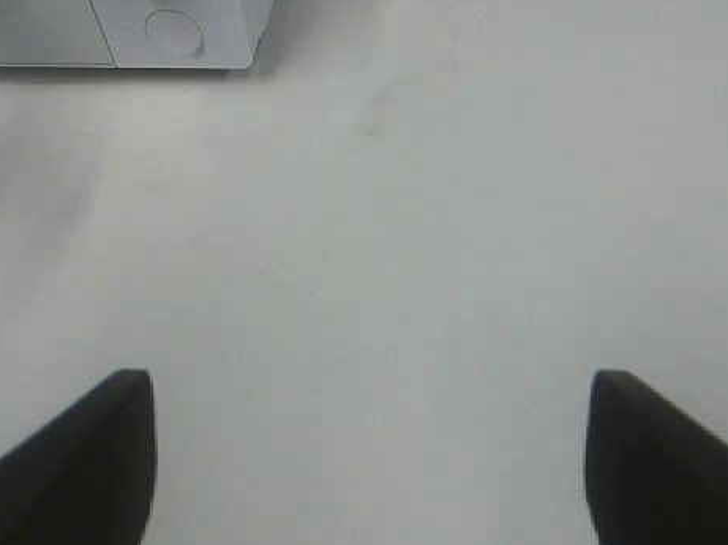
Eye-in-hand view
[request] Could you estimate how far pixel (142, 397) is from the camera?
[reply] 11.4 centimeters
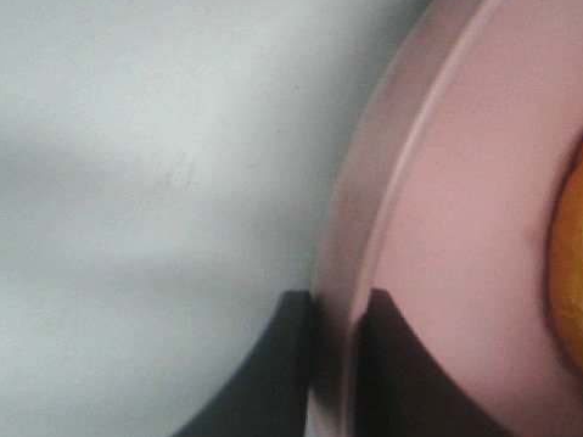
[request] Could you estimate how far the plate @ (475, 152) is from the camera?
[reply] 14.6 centimeters
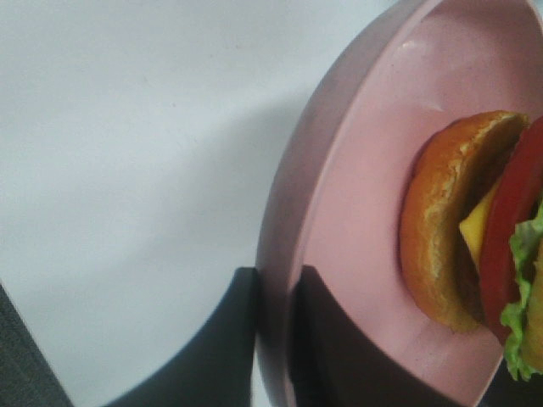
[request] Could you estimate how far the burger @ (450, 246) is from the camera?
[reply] 16.5 centimeters
